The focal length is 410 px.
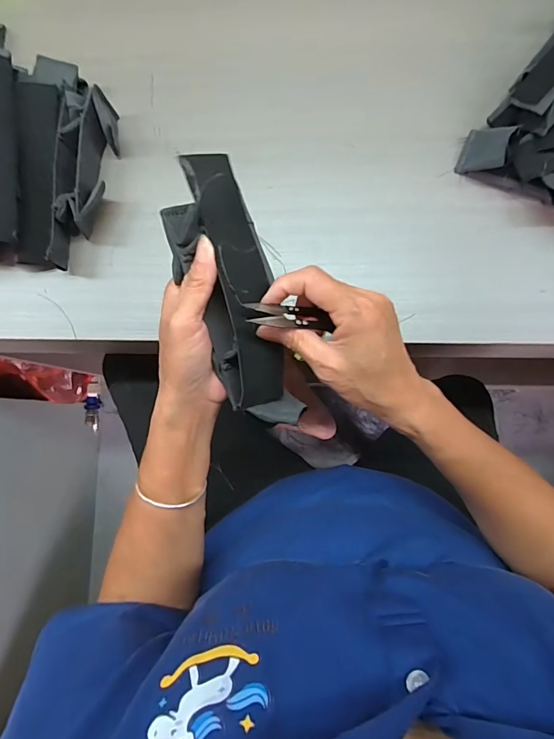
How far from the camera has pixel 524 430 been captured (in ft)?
3.516

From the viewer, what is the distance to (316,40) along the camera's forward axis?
0.496 m

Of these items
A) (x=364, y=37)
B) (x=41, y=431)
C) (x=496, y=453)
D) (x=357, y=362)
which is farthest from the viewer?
(x=41, y=431)

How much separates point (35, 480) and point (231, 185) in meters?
0.786

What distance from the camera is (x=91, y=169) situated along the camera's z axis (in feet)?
1.444

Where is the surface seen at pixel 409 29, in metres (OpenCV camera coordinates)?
(0.158, -0.405, 0.488)

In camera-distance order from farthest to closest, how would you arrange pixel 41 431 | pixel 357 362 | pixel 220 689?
pixel 41 431
pixel 357 362
pixel 220 689

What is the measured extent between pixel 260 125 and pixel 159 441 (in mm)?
366

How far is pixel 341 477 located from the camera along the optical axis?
41.3 centimetres

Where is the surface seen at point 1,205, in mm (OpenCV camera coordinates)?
(-274, -163, 406)

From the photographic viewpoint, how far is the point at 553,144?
390 mm

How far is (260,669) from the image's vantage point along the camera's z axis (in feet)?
0.654

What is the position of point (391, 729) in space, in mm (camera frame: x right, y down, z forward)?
(49, 153, 174)

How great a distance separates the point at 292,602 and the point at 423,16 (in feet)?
2.091

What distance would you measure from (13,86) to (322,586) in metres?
0.536

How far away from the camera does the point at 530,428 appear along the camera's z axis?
1.069m

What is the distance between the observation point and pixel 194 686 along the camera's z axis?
19.8 cm

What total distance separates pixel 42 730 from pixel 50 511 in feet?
2.352

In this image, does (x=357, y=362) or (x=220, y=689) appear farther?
(x=357, y=362)

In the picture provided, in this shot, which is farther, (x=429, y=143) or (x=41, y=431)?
(x=41, y=431)

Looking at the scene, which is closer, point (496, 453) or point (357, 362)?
point (357, 362)

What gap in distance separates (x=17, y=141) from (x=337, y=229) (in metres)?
0.336

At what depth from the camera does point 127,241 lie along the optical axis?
1.485 feet
